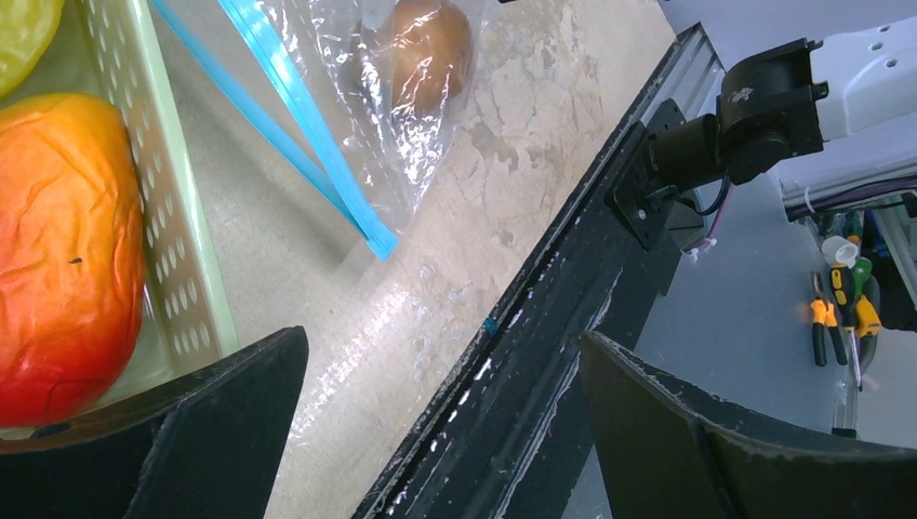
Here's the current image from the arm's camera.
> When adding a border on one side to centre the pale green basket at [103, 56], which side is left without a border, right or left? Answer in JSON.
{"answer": "right"}
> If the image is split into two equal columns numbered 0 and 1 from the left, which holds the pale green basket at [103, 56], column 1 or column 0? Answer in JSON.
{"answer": "column 0"}
